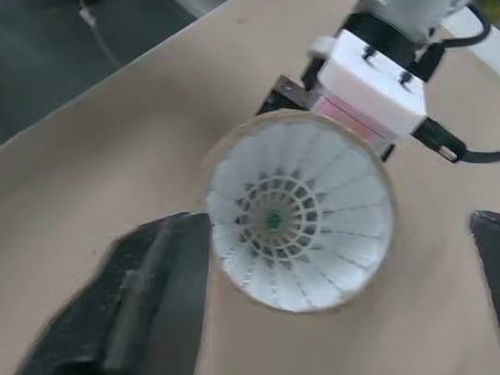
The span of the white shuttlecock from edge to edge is 2.6 in.
